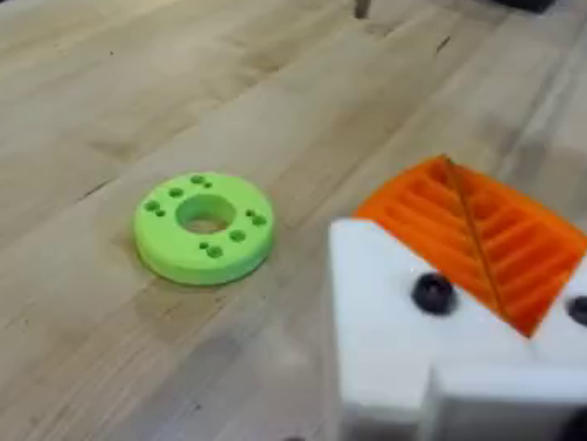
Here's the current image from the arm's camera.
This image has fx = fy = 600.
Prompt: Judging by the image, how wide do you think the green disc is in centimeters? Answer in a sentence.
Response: Width-wise, the green disc comes in at 8.5 centimetres.

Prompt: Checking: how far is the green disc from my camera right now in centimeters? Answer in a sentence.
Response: Judging by eye, the green disc is 40.3 centimetres from the camera.

